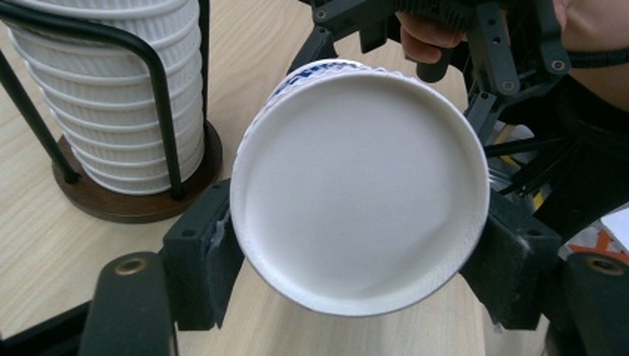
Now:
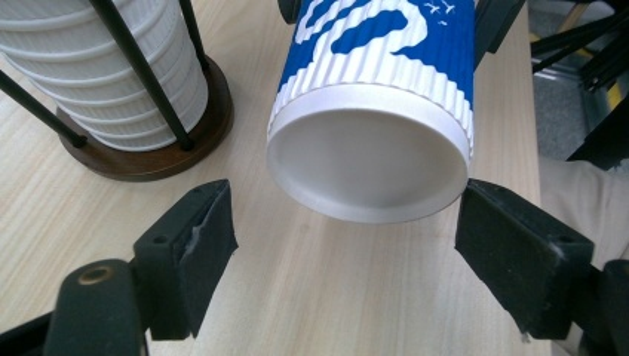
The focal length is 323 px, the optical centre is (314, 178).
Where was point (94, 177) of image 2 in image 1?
[77, 213]
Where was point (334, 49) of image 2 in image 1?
moved
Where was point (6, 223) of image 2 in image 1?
out of view
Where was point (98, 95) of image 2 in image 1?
[117, 140]
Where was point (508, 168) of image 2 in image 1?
hidden
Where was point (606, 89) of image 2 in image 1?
[532, 196]
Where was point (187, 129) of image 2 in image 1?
[182, 179]
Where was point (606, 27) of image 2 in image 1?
[529, 146]
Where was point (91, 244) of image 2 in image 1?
[60, 279]
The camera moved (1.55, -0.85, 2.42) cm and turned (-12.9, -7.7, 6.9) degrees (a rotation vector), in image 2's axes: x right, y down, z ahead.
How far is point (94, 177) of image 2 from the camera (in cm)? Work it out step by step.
In image 1: (77, 213)
Lens distortion: small
Without the rotation = (77, 213) rotated by (12.9, 7.7, -6.9) degrees = (141, 164)
Parallax in x = 141 - 94 = 47 px
Pixels from centre = 141 - 314 = -173 px
Depth = (focal length * move right - pixels from centre * move ahead) / parallax = (323 * 1.55 - (-173) * 2.42) / 47 = (500.65 - (-418.66)) / 47 = 919.31 / 47 = 19.6 cm
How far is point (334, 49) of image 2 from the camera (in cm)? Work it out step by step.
In image 1: it moved, so can't triangulate
Depth ~ 8.0 cm
